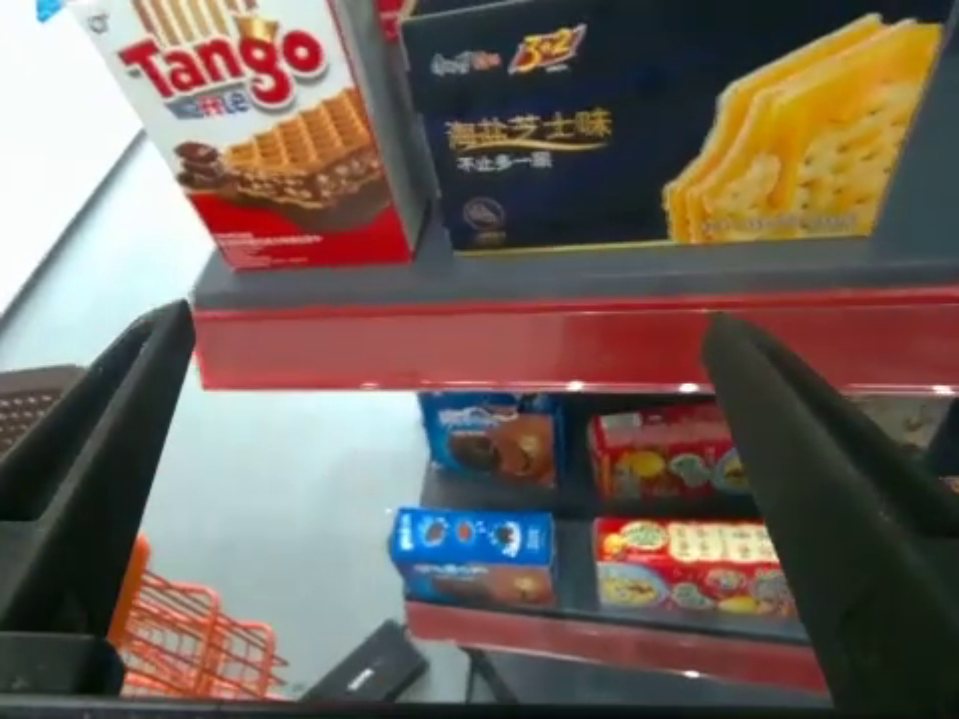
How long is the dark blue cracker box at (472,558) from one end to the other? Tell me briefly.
I make the dark blue cracker box at (472,558) about 135 millimeters.
